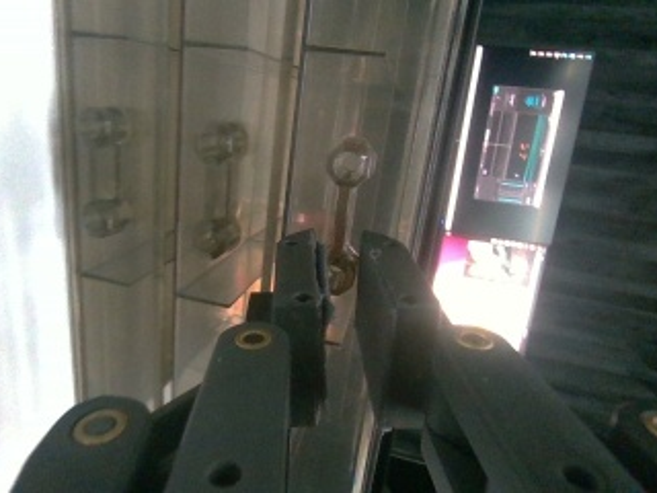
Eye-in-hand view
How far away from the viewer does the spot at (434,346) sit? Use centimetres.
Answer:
7.3 cm
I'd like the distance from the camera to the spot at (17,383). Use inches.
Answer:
4.9 in
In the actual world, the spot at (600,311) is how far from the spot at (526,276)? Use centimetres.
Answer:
59.9 cm
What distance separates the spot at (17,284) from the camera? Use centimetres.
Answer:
11.9 cm
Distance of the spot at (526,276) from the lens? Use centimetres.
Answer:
176.5 cm
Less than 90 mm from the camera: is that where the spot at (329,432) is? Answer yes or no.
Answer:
no
